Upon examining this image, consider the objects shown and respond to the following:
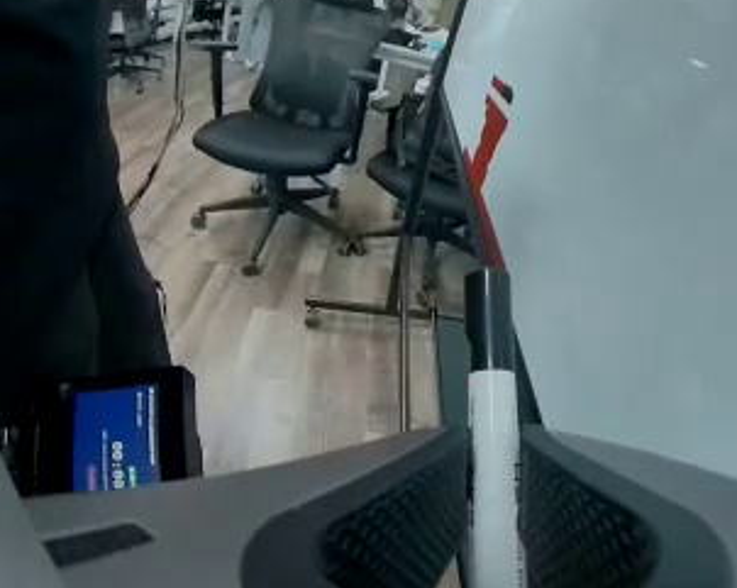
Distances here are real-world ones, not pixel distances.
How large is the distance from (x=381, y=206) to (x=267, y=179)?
58.5 cm

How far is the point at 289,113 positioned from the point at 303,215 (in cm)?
46.0

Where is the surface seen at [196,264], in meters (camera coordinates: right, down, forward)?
(-0.681, -0.104, 1.507)

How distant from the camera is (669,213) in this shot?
9.8 centimetres

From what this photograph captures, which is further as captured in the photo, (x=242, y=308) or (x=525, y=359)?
(x=242, y=308)

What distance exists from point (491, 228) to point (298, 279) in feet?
4.135

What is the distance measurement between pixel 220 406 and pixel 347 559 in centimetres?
114.2

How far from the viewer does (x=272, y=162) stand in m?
1.259

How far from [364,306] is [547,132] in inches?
43.96

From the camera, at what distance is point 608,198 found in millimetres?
136

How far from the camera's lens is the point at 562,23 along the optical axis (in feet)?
0.633

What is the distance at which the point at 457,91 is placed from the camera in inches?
21.88

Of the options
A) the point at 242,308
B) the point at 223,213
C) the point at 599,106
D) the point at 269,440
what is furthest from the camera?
the point at 223,213

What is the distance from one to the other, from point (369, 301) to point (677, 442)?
134.8 cm

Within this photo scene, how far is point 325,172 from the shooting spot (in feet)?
4.296

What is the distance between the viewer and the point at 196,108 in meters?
2.666

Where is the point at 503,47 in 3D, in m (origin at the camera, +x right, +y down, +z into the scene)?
(0.130, -0.268, 0.329)

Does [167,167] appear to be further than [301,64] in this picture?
Yes

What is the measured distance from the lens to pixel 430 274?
5.052 feet

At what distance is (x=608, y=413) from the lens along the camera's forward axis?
124mm

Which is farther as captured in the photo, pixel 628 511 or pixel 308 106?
pixel 308 106

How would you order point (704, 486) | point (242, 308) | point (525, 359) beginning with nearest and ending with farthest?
point (704, 486) < point (525, 359) < point (242, 308)

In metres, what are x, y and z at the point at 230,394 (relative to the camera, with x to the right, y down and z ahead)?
(-0.410, 0.290, 1.129)
